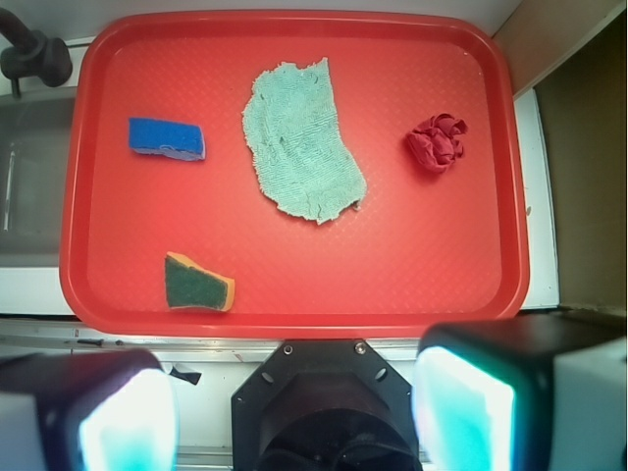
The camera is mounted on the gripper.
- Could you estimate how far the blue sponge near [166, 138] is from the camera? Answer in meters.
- Approx. 0.272 m.
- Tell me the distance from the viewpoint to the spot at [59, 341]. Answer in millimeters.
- Approx. 273 mm.
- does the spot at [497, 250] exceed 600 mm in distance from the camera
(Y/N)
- N.
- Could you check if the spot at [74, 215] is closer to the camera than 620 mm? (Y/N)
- Y.
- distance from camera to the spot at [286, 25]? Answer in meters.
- Approx. 0.294 m.
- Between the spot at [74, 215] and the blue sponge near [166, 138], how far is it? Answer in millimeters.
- Approx. 107 mm.
